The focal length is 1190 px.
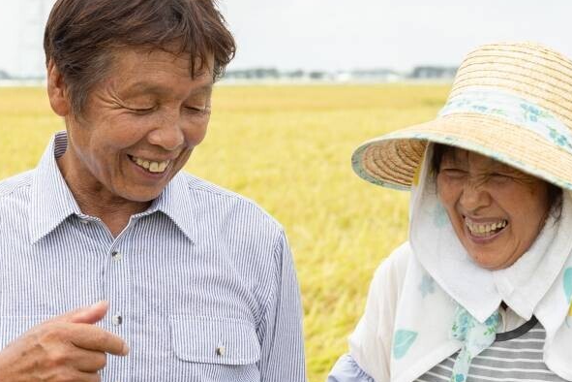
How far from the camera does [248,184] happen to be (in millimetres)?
10578

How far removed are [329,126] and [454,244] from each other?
1863 centimetres

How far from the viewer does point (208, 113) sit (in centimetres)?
186

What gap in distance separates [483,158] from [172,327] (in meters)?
0.53

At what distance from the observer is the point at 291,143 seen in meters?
16.2

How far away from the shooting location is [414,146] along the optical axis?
6.69ft

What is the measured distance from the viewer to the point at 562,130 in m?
1.85

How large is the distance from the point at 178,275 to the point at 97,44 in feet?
1.23

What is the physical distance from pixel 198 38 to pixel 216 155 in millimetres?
12268

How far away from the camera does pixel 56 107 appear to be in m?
1.80

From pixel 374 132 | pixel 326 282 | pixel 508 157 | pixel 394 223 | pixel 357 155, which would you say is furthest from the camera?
pixel 374 132

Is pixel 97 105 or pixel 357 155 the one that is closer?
pixel 97 105

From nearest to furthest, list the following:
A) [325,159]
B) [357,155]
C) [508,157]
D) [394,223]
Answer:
[508,157]
[357,155]
[394,223]
[325,159]

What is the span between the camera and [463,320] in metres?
1.83

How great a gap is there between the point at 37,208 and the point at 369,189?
891 cm

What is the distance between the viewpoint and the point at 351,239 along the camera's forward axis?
7.22 m

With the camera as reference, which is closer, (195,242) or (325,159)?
(195,242)

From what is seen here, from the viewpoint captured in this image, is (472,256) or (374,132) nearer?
(472,256)

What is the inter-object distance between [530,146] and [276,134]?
16621mm

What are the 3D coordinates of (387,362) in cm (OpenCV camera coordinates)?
(17, 29, 201)

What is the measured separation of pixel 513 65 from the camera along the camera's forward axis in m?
1.90

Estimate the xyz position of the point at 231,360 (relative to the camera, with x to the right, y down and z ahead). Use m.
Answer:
(-0.08, 0.26, 1.82)

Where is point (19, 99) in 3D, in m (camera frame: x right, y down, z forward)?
(-9.16, -3.14, 41.04)
